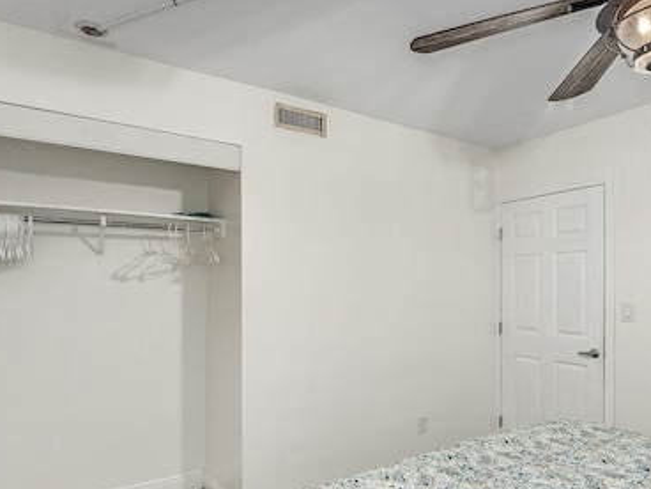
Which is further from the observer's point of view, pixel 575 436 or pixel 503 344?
pixel 503 344

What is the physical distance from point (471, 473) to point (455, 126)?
7.91ft

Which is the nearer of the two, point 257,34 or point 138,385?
point 257,34

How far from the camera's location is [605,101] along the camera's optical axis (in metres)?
2.80

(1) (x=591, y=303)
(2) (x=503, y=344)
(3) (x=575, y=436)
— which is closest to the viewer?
(3) (x=575, y=436)

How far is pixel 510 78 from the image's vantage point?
2.54 metres

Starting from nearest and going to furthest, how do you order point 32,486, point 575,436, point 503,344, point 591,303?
point 575,436 < point 32,486 < point 591,303 < point 503,344

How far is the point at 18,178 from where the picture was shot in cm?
259

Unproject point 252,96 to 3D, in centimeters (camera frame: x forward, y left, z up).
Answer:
(270, 41, 83)

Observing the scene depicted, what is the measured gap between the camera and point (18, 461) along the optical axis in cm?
242

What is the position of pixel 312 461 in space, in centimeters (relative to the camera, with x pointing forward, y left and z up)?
(265, 8, -136)

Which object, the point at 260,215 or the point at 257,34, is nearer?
the point at 257,34

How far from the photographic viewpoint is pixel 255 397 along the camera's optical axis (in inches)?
98.8

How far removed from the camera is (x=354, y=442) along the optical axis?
111 inches

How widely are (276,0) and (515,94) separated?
5.07 ft

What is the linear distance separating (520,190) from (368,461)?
234 centimetres

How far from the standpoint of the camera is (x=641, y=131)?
9.26 feet

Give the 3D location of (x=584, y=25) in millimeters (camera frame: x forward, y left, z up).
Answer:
(2053, -1168, 964)

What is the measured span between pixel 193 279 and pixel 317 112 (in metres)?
1.35

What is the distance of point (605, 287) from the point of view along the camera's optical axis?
9.46 ft

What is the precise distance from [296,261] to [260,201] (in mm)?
412

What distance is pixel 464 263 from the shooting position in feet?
11.4

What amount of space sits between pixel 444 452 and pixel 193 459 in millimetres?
1858
